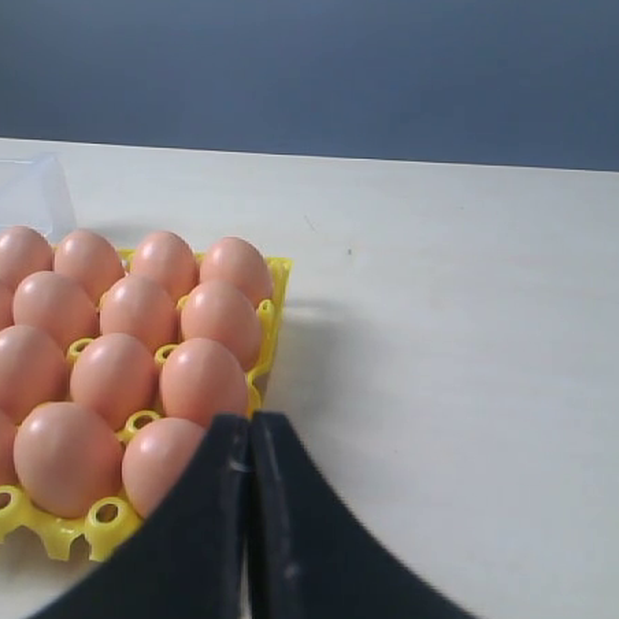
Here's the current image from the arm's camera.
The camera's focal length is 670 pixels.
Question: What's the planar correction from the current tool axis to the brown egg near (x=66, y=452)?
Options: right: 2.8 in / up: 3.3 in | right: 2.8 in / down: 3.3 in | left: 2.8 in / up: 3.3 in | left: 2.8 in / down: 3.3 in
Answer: left: 2.8 in / down: 3.3 in

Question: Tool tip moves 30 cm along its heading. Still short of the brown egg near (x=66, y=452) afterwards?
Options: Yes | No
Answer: No

